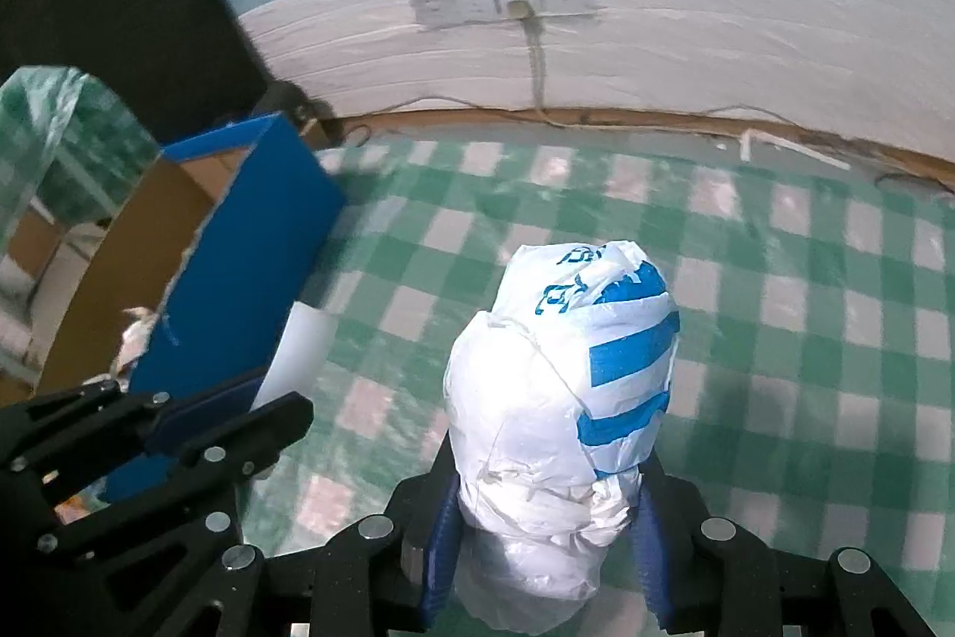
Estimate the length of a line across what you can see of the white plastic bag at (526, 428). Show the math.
Physical size ≈ 4.1 cm
Edges: (449, 416), (650, 449)
Size in pixels = √((650 - 449)² + (449 - 416)²) = 204 px
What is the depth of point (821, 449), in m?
0.235
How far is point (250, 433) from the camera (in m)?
0.131
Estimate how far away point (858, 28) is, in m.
0.530
